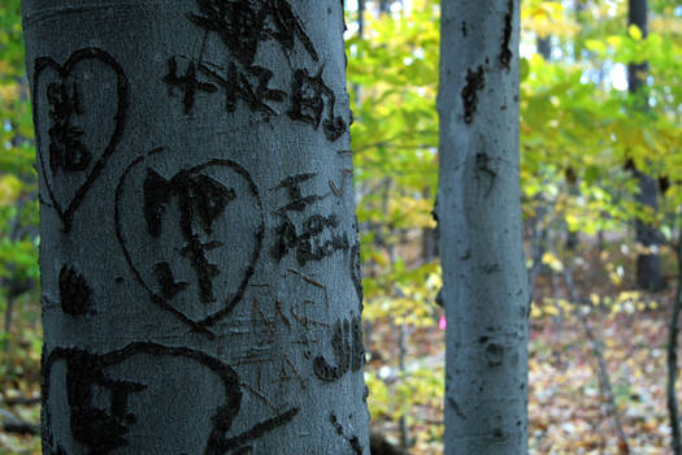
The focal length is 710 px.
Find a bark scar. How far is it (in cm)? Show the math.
Pixel: (472, 92)
Edge pixels: (467, 124), (478, 65)
Size in the image = sqrt((478 - 467)^2 + (124 - 65)^2) = 60 px
True size ≈ 12.2 cm
Depth = focal length * true size / size in the image = 710 * 12.2 / 60 = 144.4 cm
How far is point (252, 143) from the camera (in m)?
0.678
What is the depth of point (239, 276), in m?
0.667
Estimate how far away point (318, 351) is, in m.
0.701
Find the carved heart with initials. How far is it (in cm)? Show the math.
Pixel: (77, 124)
Edge pixels: (64, 229), (87, 48)
Size in the image = sqrt((87 - 64)^2 + (229 - 48)^2) = 182 px
True size ≈ 17.1 cm
Depth = focal length * true size / size in the image = 710 * 17.1 / 182 = 66.7 cm
